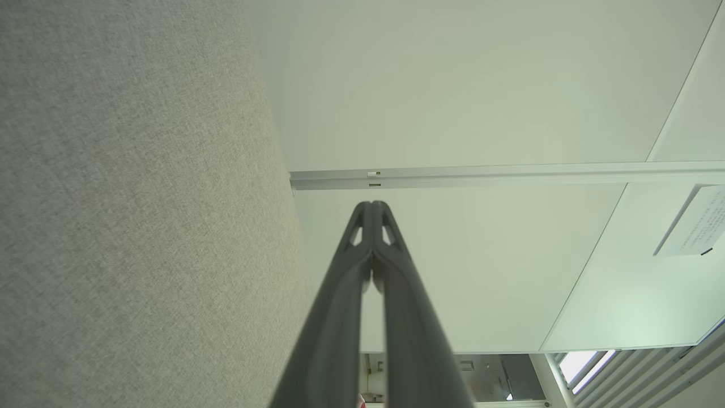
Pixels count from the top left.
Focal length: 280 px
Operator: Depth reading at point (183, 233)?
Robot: 18.6 centimeters
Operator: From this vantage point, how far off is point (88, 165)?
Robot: 12.6 centimeters
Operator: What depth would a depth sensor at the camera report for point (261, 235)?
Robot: 30.8 centimeters
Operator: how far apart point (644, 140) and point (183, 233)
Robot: 96.4 centimeters
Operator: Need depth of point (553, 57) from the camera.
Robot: 57.9 centimeters
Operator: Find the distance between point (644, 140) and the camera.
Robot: 65.9 centimeters
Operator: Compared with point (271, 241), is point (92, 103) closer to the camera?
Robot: yes
